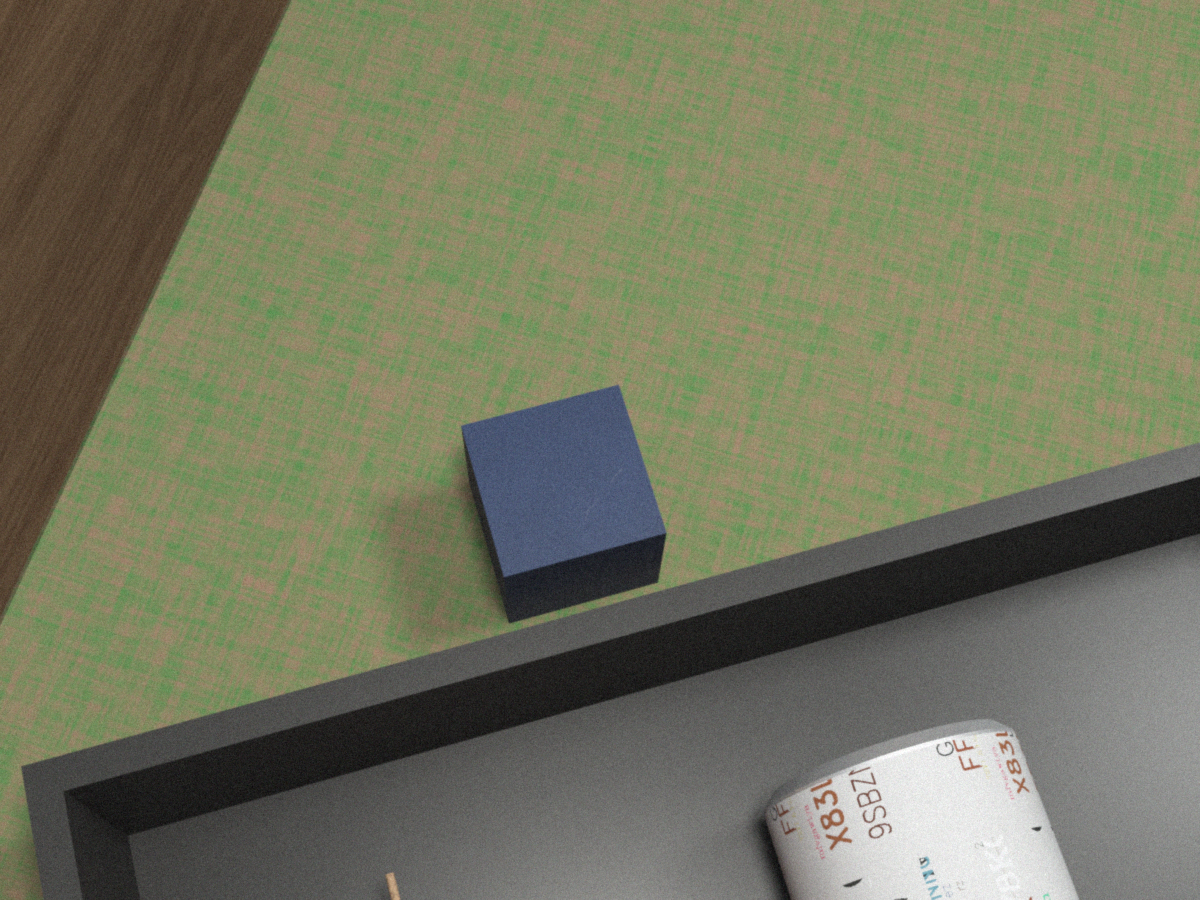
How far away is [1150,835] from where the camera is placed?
0.520 m

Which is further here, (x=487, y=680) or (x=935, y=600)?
(x=935, y=600)

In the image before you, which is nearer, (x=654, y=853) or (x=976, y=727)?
(x=976, y=727)

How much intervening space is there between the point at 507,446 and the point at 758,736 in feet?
0.386

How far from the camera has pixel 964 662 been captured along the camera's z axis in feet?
1.767

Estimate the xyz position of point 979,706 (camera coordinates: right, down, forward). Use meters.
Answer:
(0.117, 0.079, 0.533)

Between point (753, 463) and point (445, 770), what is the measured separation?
14.0 cm

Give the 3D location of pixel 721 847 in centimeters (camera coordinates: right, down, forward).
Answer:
(3.6, 11.9, 51.6)

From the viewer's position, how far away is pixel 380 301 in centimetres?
58.4

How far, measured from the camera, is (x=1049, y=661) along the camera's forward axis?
1.769ft

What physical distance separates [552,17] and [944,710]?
0.929 feet

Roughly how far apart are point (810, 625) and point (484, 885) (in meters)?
0.123

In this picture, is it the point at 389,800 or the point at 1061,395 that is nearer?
the point at 389,800

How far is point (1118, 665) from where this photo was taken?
53.9 centimetres

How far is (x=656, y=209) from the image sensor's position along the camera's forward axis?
0.599 m

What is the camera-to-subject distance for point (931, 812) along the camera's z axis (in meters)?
0.448

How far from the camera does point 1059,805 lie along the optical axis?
523mm

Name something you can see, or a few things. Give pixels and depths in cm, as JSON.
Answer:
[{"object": "block", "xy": [564, 503], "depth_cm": 50.6}]
